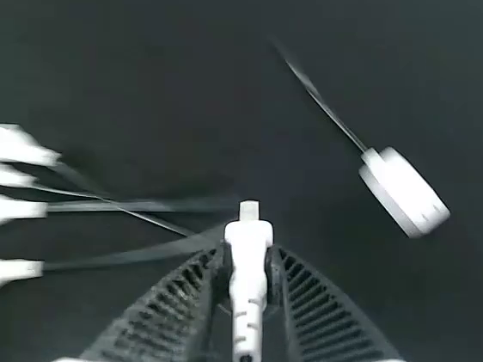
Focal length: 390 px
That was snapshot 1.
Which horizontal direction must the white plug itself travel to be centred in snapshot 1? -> left
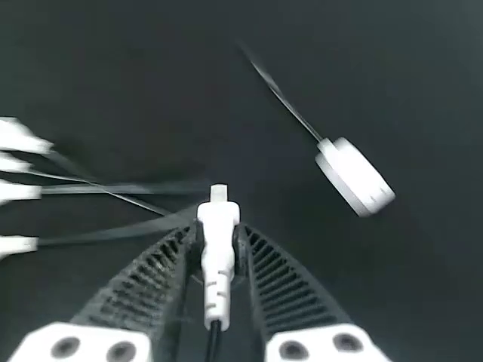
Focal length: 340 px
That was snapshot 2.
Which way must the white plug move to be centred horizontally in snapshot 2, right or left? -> left
